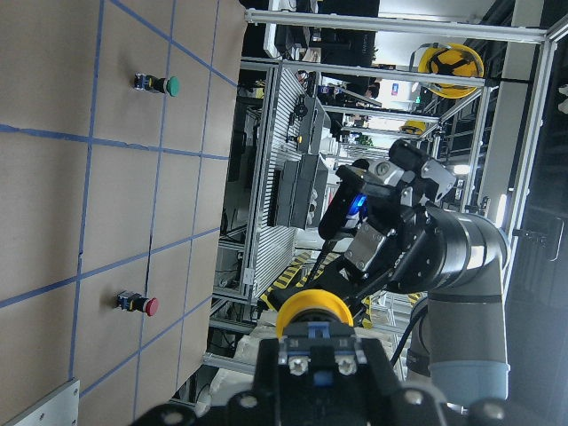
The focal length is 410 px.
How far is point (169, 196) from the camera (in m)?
1.003
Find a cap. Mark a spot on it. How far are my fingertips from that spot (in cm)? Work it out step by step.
Where the fingertips would meet: pixel (318, 362), depth ≈ 16.0 cm
Cap: pixel (313, 311), depth ≈ 18.8 cm
Ahead = object depth - fingertip depth = 18.8 - 16.0 = 2.8 cm
Right of the fingertips ≈ 0.0 cm
Down from the fingertips ≈ -1.3 cm
Distance = √(ahead² + right² + down²) = √(2.8² + 0.0² + (-1.3)²) = 3.1 cm
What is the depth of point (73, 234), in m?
0.689
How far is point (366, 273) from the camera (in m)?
0.283
